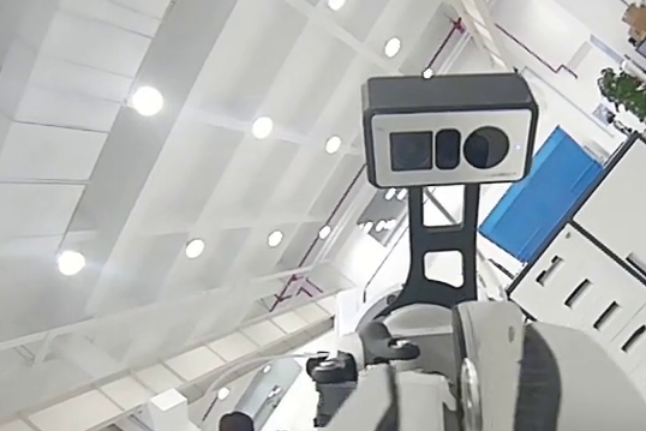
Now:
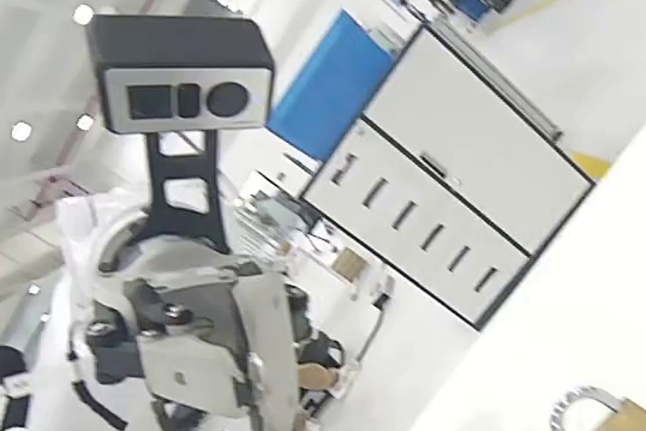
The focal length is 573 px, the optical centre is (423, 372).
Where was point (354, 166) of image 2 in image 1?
[559, 267]
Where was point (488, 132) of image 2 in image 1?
out of view
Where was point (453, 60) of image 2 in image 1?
out of view
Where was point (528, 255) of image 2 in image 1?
out of view
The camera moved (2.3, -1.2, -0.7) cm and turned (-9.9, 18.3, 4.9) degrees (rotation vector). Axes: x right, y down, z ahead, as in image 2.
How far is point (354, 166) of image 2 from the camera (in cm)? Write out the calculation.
Same point in image 1: (559, 267)
Lens distortion: small
Without the rotation = (559, 267) rotated by (9.9, -18.3, -4.9) degrees = (361, 159)
Parallax in x = 361 - 354 = 7 px, too small to triangulate
Depth ~ 214.7 cm
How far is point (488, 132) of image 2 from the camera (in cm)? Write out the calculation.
Same point in image 1: out of view, so can't triangulate
Depth ~ 214.1 cm
